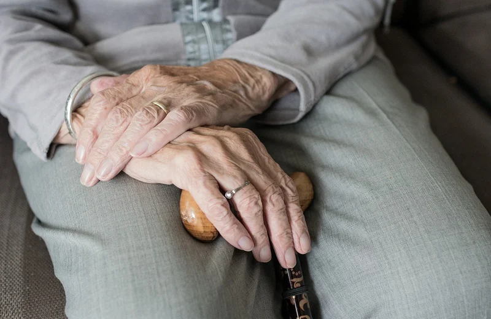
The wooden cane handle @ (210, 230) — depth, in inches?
approximately 18.5 inches
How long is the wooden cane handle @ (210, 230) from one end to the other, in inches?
approximately 4.3 inches
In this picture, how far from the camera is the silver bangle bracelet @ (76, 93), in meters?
approximately 0.525 meters
